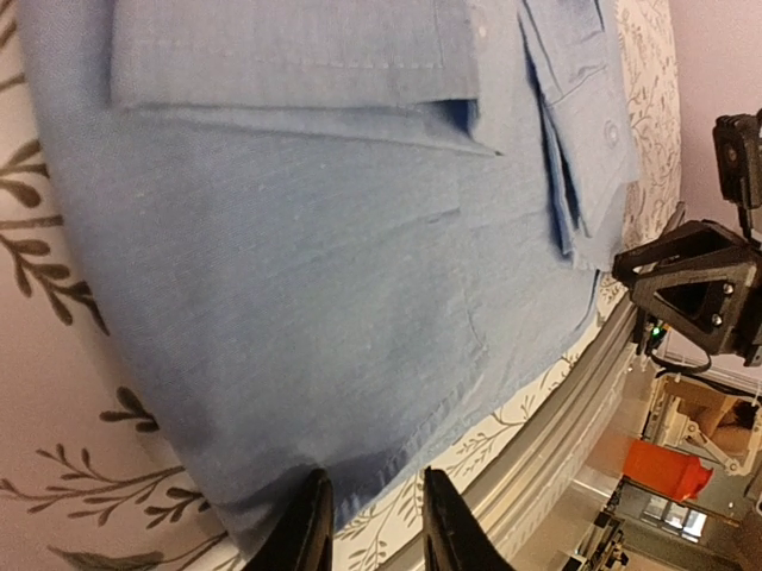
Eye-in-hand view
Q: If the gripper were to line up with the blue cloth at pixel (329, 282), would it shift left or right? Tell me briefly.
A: Going by the photo, left.
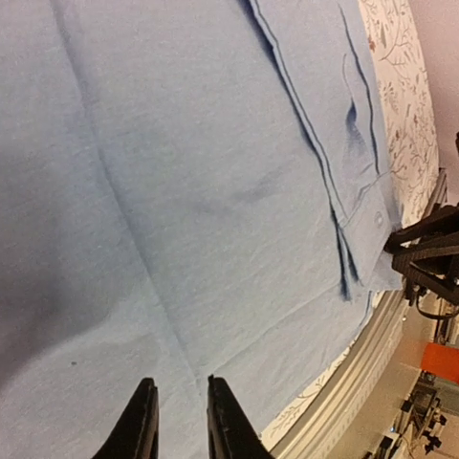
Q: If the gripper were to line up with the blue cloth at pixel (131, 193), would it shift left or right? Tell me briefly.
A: Going by the photo, left.
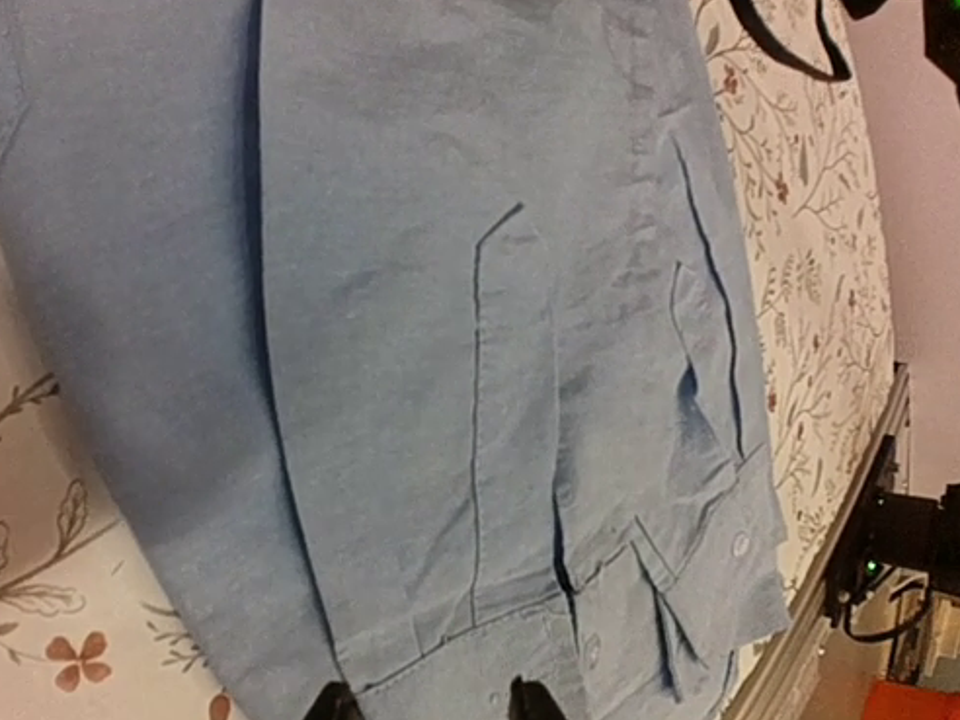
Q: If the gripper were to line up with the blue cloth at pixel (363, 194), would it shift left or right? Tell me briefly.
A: Going by the photo, left.
